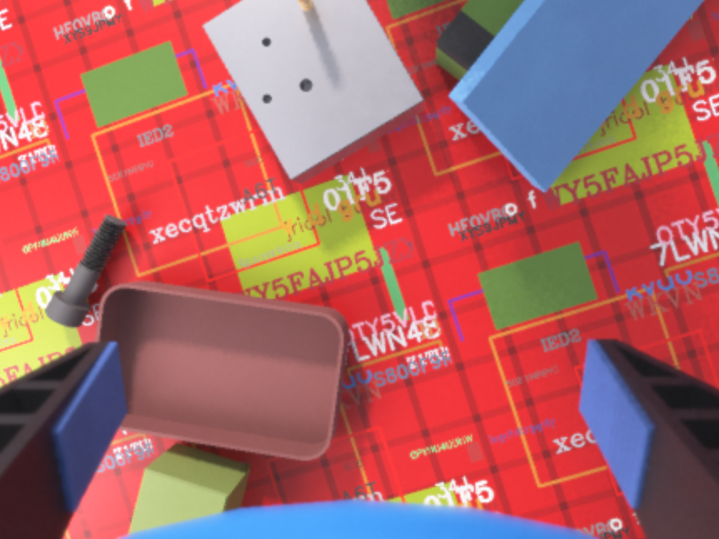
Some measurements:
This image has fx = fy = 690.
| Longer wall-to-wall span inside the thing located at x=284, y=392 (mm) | 114 mm |
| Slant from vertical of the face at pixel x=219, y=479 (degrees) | 0 deg |
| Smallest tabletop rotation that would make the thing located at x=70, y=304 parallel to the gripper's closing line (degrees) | 60 deg |
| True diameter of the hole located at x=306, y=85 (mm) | 6 mm |
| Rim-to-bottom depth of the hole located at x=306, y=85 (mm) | 9 mm |
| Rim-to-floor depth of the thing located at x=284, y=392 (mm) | 20 mm |
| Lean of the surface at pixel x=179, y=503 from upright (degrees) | 90 deg |
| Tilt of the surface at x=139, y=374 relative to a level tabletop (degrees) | 0 deg |
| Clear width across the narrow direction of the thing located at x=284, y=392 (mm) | 66 mm |
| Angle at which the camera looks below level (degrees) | 83 deg |
